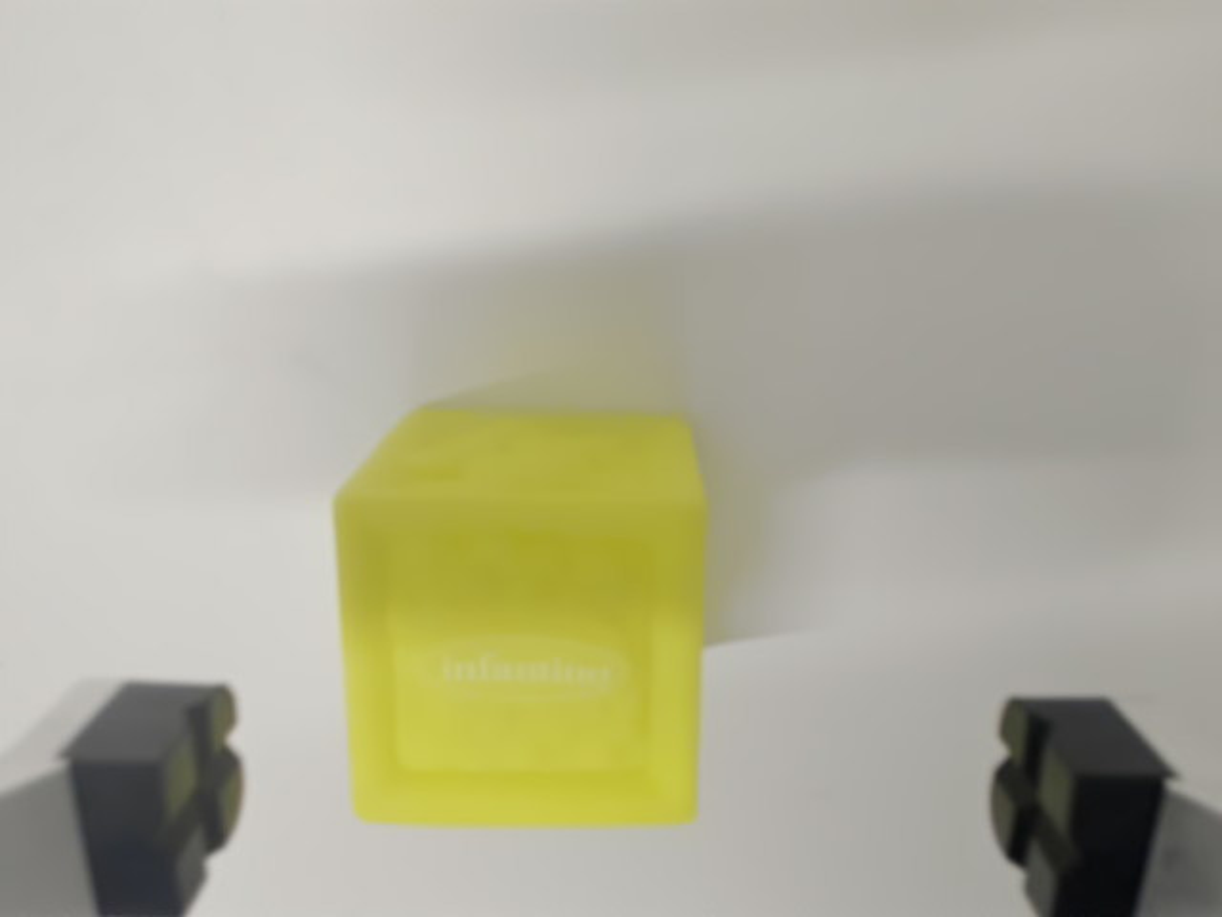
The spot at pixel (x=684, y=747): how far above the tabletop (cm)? 5.0 centimeters
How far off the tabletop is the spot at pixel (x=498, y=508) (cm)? 4.6 centimeters
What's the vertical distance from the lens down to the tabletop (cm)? 18.7 centimeters
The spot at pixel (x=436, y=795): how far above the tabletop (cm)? 5.2 centimeters
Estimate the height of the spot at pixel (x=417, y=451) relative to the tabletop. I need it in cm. 2.3 centimeters
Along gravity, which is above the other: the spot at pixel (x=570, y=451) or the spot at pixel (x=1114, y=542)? The spot at pixel (x=570, y=451)
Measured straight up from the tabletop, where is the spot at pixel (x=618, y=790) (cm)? 5.2 centimeters
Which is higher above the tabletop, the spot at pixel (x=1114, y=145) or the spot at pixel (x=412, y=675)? The spot at pixel (x=412, y=675)
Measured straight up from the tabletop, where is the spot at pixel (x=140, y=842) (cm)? 10.5 centimeters
